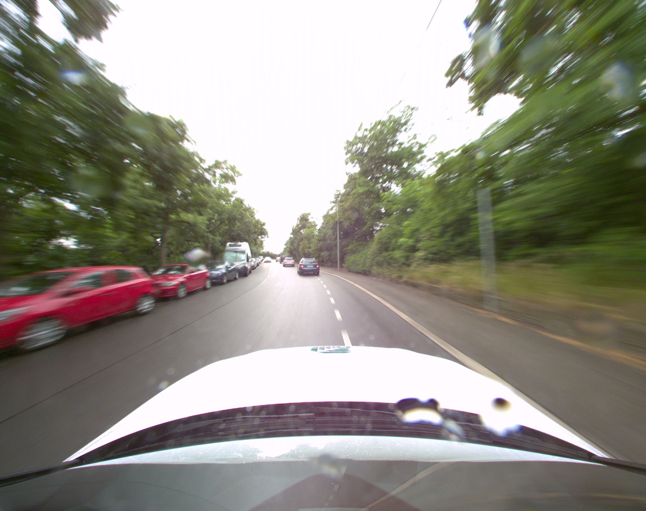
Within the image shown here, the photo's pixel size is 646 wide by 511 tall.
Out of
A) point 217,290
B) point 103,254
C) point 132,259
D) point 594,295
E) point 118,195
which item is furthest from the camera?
point 132,259

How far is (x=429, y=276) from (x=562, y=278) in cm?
530

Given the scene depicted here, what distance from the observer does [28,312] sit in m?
4.32

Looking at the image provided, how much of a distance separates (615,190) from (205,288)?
14.7 metres

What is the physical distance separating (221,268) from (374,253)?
10.1 m

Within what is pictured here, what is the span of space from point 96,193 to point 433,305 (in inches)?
495

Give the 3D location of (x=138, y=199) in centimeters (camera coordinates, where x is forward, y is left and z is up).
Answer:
(1168, 913, 258)

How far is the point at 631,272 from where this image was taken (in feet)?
13.0

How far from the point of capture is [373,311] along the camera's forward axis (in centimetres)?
662

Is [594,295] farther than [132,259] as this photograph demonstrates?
No

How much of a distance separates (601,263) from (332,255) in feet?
102

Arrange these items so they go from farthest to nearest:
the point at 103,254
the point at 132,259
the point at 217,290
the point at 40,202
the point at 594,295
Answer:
1. the point at 132,259
2. the point at 103,254
3. the point at 217,290
4. the point at 40,202
5. the point at 594,295

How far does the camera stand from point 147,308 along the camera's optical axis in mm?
7100

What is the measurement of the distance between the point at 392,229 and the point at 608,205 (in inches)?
357

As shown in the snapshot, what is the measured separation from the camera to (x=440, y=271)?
785 centimetres

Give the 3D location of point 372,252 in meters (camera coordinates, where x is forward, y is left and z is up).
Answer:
(16.91, -3.15, 0.10)

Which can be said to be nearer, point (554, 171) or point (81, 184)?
point (554, 171)

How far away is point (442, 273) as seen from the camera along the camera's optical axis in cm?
806

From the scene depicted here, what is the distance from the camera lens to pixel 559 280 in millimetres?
4702

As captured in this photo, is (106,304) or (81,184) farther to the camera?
(81,184)

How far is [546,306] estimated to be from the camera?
457cm

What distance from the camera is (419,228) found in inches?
482

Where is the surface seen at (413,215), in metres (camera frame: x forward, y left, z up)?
(14.33, -5.11, 2.23)
